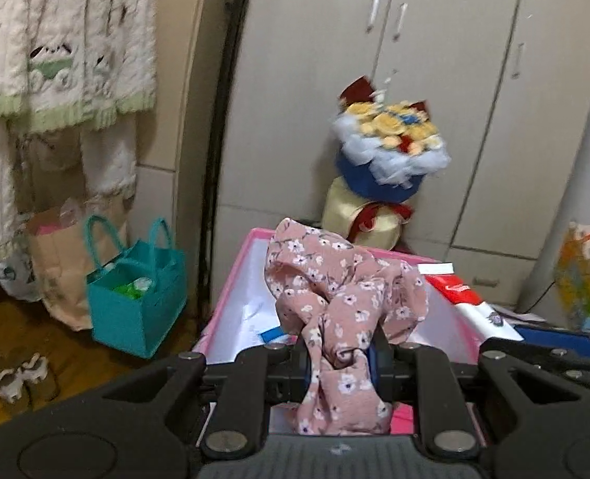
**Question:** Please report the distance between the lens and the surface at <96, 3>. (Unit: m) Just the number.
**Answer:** 0.729

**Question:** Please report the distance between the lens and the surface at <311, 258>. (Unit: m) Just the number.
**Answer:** 0.155

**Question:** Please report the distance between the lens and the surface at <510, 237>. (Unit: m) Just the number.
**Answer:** 1.116

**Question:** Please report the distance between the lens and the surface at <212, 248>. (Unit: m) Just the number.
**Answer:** 1.187

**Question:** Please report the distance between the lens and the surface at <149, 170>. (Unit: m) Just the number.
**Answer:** 1.203

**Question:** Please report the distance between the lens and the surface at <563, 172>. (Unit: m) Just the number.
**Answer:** 1.006

